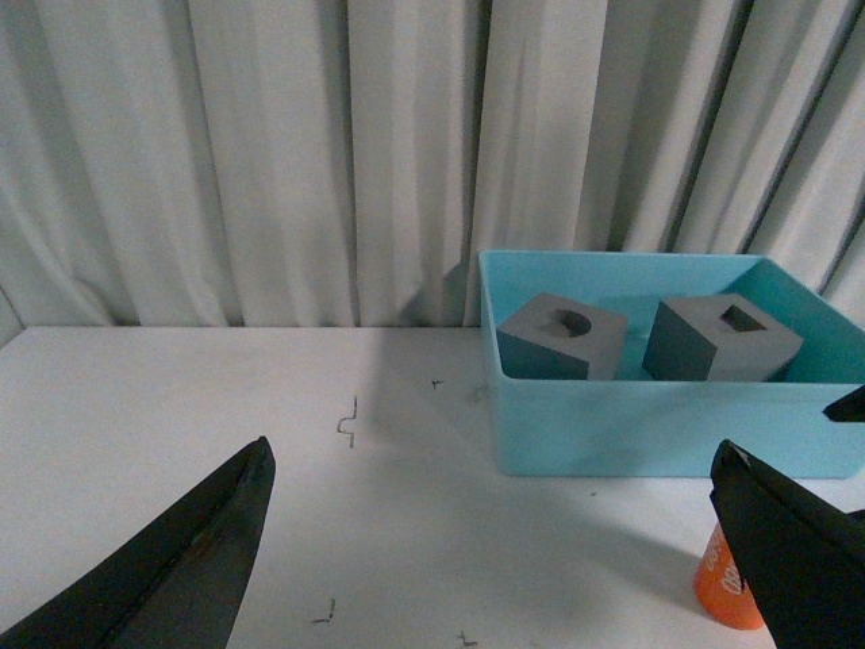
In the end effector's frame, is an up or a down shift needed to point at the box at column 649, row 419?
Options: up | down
down
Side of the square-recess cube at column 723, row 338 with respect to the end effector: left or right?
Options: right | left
right
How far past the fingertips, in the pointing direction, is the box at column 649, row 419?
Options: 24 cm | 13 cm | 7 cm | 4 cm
24 cm
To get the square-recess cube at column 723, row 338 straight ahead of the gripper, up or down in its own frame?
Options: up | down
down
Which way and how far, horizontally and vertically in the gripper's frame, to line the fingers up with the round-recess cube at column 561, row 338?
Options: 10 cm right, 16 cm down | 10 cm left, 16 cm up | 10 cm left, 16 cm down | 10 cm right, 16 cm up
10 cm right, 16 cm down
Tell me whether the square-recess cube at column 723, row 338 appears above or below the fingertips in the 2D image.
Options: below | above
above
